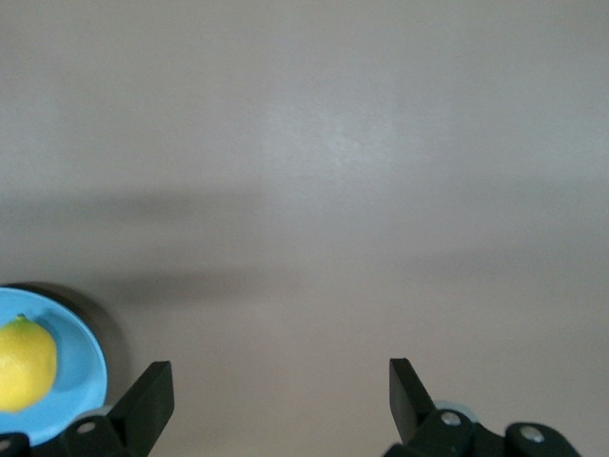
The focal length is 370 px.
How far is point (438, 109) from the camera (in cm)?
42.3
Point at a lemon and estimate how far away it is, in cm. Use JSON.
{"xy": [29, 349], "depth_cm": 34.9}
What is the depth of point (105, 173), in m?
0.382
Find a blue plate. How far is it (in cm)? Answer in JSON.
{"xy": [79, 389], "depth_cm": 40.0}
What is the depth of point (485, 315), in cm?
47.2
